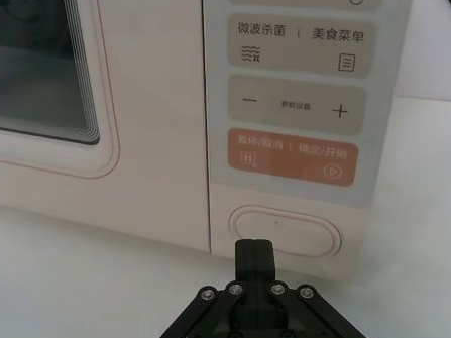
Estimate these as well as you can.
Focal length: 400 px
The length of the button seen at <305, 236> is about fifty-seven millimetres.
